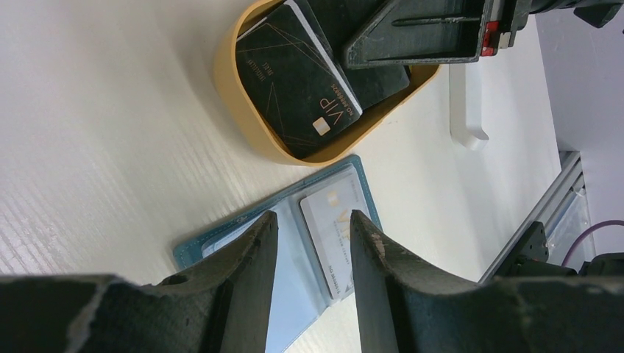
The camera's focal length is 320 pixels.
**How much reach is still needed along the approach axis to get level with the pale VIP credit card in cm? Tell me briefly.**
5.5 cm.

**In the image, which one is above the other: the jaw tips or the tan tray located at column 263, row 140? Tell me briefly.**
In the image, the tan tray located at column 263, row 140 is above the jaw tips.

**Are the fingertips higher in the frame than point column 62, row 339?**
Yes.

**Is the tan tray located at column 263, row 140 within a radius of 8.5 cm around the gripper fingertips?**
Yes

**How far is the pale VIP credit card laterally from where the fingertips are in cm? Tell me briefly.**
My estimate is 1.1 cm to the right.

